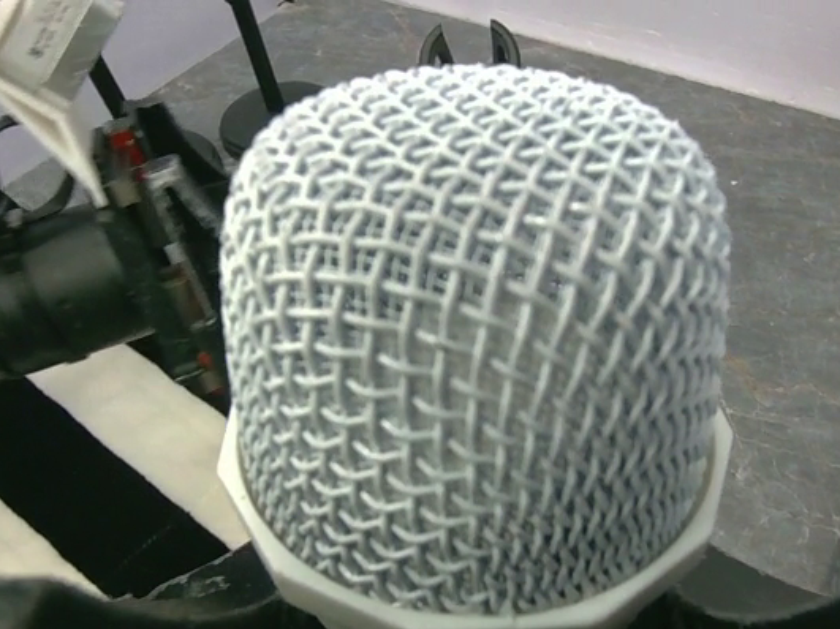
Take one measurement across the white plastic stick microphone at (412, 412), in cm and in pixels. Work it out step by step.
True size ≈ 4.8 cm
Edge pixels: (234, 412), (718, 412)
Size in the image = 718 − 234 = 484 px
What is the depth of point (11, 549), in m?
0.35
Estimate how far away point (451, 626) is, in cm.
6.2
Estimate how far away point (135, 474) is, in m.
0.38
